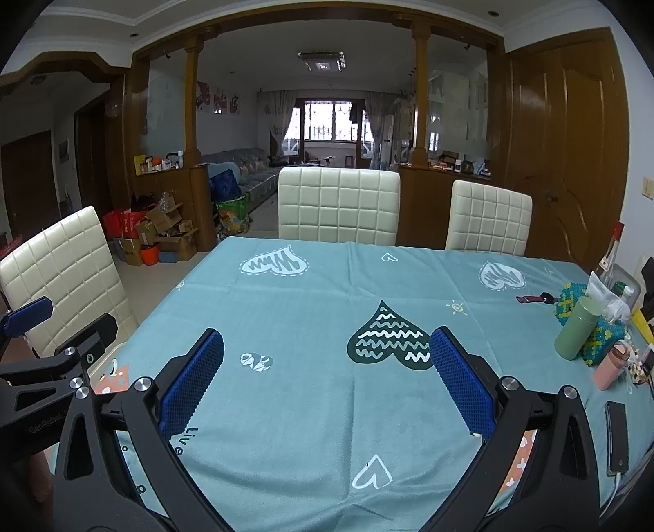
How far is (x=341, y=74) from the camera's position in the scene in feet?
12.465

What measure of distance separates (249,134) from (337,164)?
201.2cm

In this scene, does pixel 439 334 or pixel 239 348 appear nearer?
pixel 439 334

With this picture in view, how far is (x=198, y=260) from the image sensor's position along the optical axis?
7.143 feet

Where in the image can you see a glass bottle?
(609, 254)

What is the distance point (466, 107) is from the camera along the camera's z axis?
197.3 cm

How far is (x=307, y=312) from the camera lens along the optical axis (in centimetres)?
44.6

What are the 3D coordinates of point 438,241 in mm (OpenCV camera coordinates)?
(977, -188, 2039)

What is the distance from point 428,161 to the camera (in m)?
1.937

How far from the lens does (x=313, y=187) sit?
778 mm

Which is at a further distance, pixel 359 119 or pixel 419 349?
pixel 359 119

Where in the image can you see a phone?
(616, 438)

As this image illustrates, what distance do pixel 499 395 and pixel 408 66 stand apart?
4.634 meters

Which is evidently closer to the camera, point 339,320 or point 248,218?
point 339,320

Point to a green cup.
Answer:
(576, 327)

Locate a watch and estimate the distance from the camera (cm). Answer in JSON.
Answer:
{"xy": [538, 298], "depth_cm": 47.0}

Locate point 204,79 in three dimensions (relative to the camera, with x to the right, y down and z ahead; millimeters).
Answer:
(-1904, -2858, 2806)

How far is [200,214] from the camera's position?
218.2 centimetres

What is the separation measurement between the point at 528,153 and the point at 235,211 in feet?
9.398

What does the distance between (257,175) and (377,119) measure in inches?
114.90

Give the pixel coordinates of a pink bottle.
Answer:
(611, 364)

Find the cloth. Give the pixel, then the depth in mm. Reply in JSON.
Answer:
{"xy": [327, 287], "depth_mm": 522}

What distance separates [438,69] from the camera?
6.174ft
